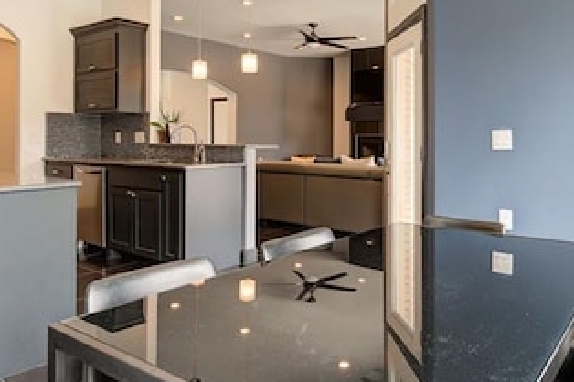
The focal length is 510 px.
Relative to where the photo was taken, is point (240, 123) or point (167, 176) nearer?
point (167, 176)

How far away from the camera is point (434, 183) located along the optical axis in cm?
326

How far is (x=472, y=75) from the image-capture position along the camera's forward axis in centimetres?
300

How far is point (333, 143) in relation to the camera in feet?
36.8

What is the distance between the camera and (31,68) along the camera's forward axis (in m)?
5.40

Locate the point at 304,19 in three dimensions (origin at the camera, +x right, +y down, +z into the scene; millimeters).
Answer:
(281, -2603, 7454)

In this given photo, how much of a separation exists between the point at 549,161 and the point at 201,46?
7.22 meters

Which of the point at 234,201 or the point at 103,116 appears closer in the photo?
the point at 234,201

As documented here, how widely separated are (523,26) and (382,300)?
87.3 inches

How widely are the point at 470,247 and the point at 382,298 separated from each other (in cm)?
60

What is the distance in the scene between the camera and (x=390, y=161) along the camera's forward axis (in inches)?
176

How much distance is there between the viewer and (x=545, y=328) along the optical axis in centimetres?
103

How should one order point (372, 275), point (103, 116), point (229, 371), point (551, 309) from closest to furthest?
point (229, 371) → point (551, 309) → point (372, 275) → point (103, 116)

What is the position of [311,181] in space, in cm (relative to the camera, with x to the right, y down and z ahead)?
(32, -13, 611)

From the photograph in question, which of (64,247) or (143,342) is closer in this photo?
(143,342)

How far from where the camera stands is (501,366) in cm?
87

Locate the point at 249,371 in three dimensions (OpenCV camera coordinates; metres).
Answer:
(-0.06, 0.30, 0.93)

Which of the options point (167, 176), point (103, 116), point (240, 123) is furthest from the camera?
point (240, 123)

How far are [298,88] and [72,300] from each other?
8.32m

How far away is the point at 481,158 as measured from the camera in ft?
9.88

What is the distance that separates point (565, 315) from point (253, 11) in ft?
21.7

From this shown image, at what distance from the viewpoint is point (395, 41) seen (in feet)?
14.0

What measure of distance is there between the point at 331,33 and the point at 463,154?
6.12 metres
